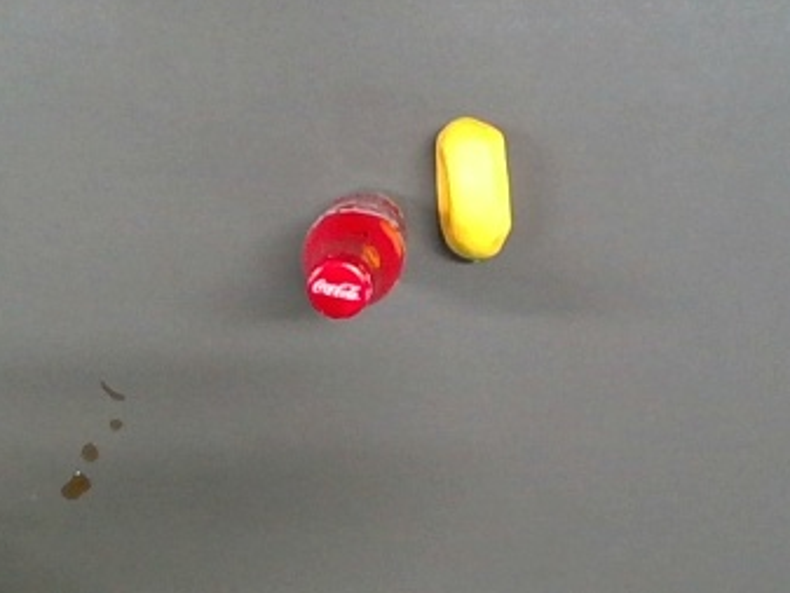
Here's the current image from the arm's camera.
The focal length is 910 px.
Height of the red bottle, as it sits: 186 mm
